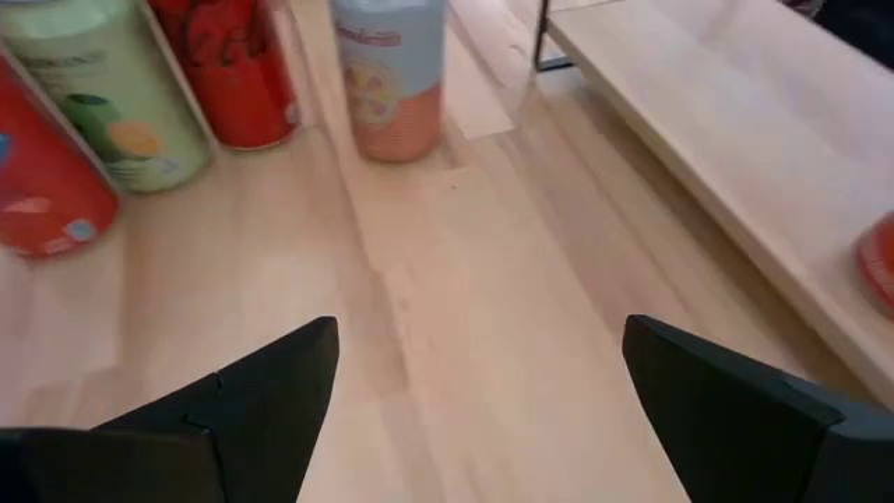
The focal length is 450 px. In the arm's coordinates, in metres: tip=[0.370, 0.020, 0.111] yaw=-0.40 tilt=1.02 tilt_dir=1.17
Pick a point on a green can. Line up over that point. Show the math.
Green can: at (81, 41)
Spot straight below the gripper: (465, 460)
Error right in the picture: about -0.185 m
Error up in the picture: about 0.161 m
Picture right, in the arm's axes = (cos(yaw), sin(yaw)) = (cos(-0.40), sin(-0.40)) = (0.921, -0.389)
Picture up, in the arm's axes = (-sin(yaw), cos(yaw)) = (0.389, 0.921)
Move = error right * picture right + error up * picture up = -0.185 * (0.921, -0.389) + 0.161 * (0.389, 0.921) = (-0.108, 0.220) m
Goal = tip + move = (0.370, 0.020) + (-0.108, 0.220) = (0.262, 0.240) m
Distance to move = sqrt((-0.108)^2 + 0.220^2) = 0.245 m
Already lined up (within 0.02 m)? 0.245 >= 0.02, so no
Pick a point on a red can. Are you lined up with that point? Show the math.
Red can: at (218, 30)
Spot straight below the gripper: (465, 460)
Error right in the picture: about -0.136 m
Error up in the picture: about 0.199 m
Picture right, in the arm's axes = (cos(yaw), sin(yaw)) = (cos(-0.40), sin(-0.40)) = (0.921, -0.389)
Picture up, in the arm's axes = (-sin(yaw), cos(yaw)) = (0.389, 0.921)
Move = error right * picture right + error up * picture up = -0.136 * (0.921, -0.389) + 0.199 * (0.389, 0.921) = (-0.048, 0.236) m
Goal = tip + move = (0.370, 0.020) + (-0.048, 0.236) = (0.322, 0.256) m
Distance to move = sqrt((-0.048)^2 + 0.236^2) = 0.241 m
Lined up (within 0.02 m)? 0.241 >= 0.02, so no
